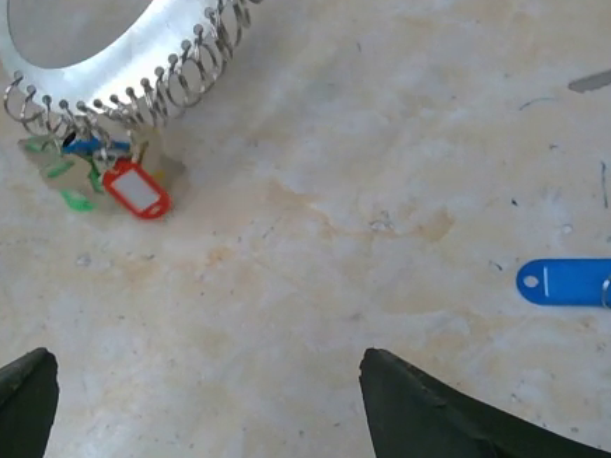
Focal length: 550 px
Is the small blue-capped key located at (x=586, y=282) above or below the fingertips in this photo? above
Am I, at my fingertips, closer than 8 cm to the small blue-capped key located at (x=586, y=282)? nope
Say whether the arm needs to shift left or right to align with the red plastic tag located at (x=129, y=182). left
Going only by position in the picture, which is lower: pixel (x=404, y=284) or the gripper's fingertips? the gripper's fingertips
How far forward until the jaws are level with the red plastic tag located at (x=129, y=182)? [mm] 142 mm
